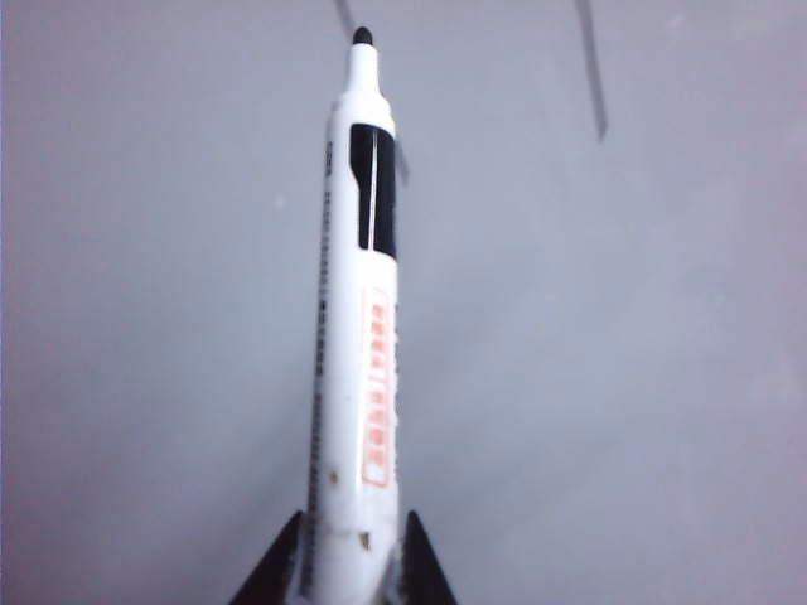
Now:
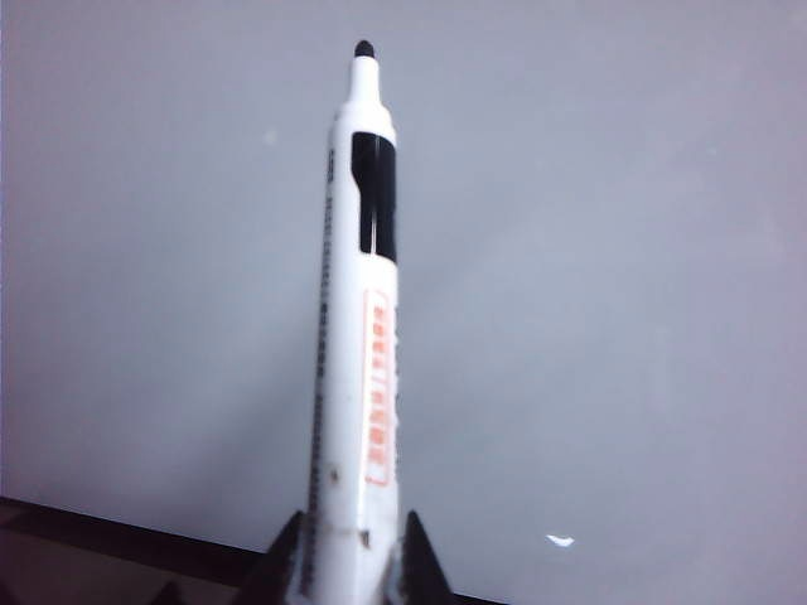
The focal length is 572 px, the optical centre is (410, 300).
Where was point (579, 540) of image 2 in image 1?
out of view
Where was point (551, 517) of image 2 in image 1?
out of view
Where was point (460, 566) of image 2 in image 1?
out of view
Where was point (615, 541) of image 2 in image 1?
out of view
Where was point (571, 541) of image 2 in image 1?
out of view
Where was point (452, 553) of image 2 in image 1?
out of view
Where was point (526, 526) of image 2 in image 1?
out of view
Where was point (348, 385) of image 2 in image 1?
moved
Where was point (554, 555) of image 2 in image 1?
out of view
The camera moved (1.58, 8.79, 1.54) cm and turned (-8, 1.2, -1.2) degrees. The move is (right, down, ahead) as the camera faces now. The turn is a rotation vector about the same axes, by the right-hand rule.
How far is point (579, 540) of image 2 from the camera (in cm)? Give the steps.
Match in image 1: out of view, so can't triangulate
Depth ≈ 39.8 cm
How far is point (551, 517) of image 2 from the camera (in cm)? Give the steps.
Match in image 1: out of view, so can't triangulate
Depth ≈ 39.4 cm
